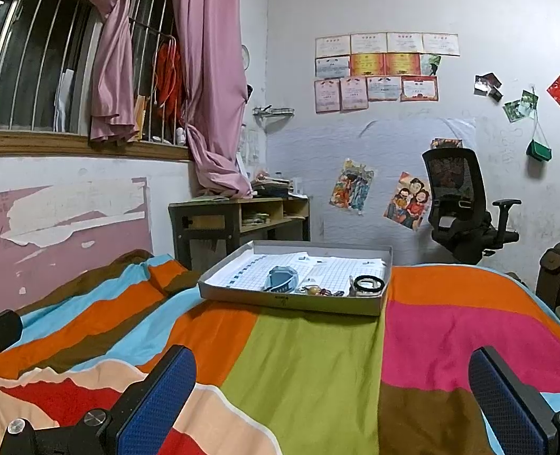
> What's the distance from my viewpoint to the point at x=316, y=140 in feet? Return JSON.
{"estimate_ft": 8.1}
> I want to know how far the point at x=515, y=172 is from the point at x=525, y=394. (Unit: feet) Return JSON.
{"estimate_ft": 8.2}
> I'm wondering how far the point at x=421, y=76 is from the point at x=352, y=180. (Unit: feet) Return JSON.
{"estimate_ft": 3.2}
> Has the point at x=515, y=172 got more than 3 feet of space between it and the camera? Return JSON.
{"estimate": true}
